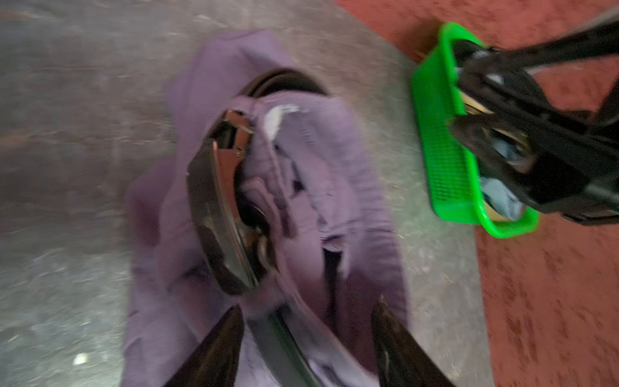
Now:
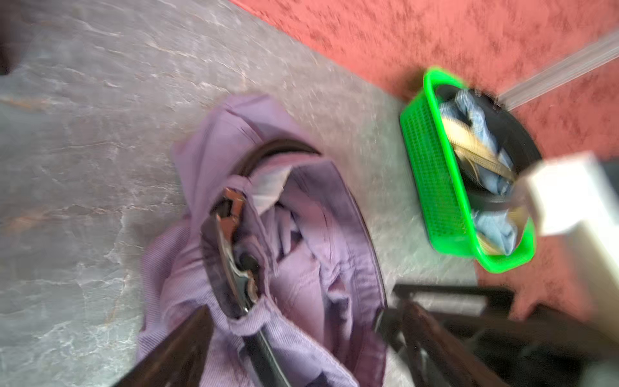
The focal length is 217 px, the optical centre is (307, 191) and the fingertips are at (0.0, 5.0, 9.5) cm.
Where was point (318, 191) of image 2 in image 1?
[323, 142]
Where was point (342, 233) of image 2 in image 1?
[352, 189]
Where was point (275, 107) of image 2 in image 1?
[278, 44]
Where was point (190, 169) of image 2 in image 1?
[184, 104]
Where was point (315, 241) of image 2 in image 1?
[317, 194]
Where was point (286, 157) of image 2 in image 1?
[292, 94]
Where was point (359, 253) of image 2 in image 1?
[373, 211]
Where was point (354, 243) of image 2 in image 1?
[367, 200]
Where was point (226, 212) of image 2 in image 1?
[227, 142]
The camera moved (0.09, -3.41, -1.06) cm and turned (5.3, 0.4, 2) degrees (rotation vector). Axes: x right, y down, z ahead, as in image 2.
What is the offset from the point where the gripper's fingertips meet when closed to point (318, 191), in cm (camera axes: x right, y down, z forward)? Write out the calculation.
Same point in image 1: (323, 142)
Lens distortion: small, but non-square pixels can throw off triangulation
Estimated depth ≈ 29.1 cm
Right of the camera = (x − centre x) × depth ÷ focal length = (318 − 307) × 29.1 ÷ 217 = 1.5 cm
Down from the camera = (y − centre y) × depth ÷ focal length = (191 − 191) × 29.1 ÷ 217 = 0.0 cm
Offset = (right, down, depth) − fingertips = (1.5, 0.0, 29.1) − (0.0, 5.0, 9.5) = (1.5, -5.0, 19.6) cm
Between the fingers? no
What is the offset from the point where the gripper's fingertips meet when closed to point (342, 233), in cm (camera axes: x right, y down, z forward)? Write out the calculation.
Same point in image 1: (352, 189)
Lens distortion: small, but non-square pixels can throw off triangulation
Estimated depth ≈ 30.9 cm
Right of the camera ≈ 5.0 cm
Down from the camera ≈ 5.5 cm
Offset = (right, down, depth) − fingertips = (5.0, 5.5, 30.9) − (0.0, 5.0, 9.5) = (5.0, 0.5, 21.4) cm
Between the fingers? no
